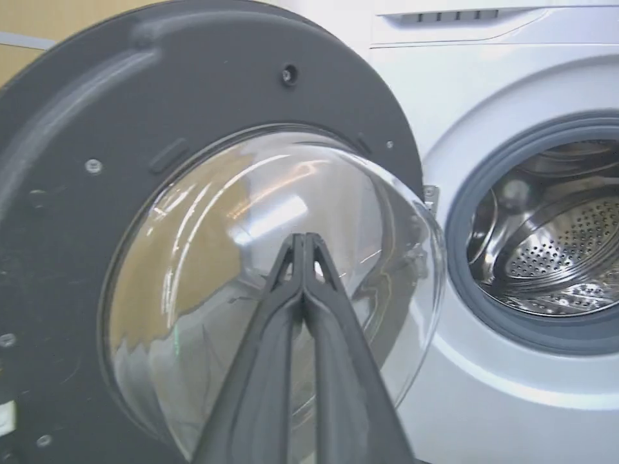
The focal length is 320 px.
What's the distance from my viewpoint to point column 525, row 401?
47.7 cm

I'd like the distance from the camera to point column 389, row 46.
40.9 cm

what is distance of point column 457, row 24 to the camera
37.5 cm

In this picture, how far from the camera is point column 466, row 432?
53.8 cm

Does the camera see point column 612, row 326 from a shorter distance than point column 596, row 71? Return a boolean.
false

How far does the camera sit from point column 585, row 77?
34.9 cm

